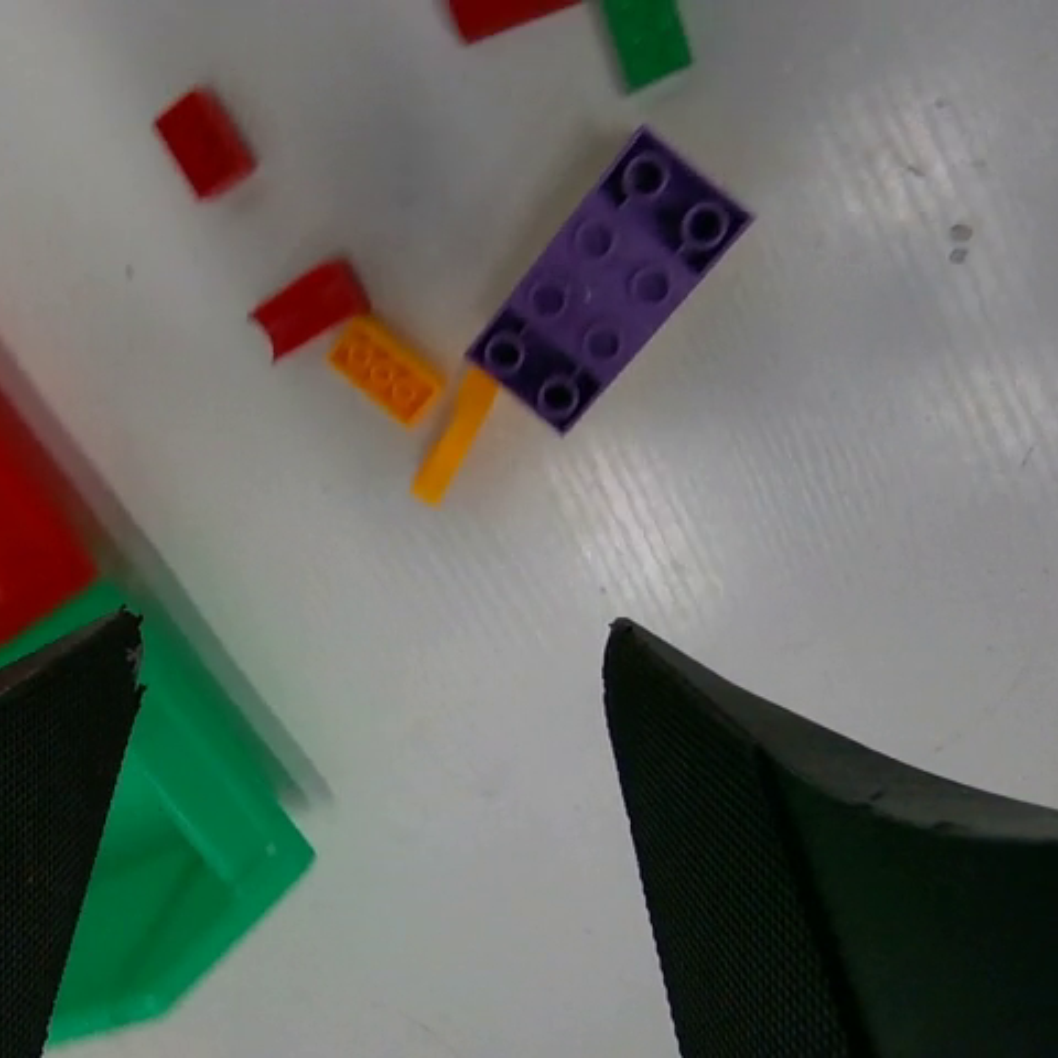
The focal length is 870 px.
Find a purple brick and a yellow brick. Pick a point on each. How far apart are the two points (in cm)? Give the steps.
Purple brick: pixel (653, 225), depth: about 18.8 cm
Yellow brick: pixel (373, 358), depth: about 24.2 cm
Gap across the image: about 6.5 cm
Depth gap = 24.2 - 18.8 = 5.4 cm
Straight-line distance = sqrt(gap across the image^2 + depth gap^2) = sqrt(6.5^2 + 5.4^2) = 8.5 cm
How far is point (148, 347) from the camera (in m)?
0.266
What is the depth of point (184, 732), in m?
0.277
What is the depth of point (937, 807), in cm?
7.1
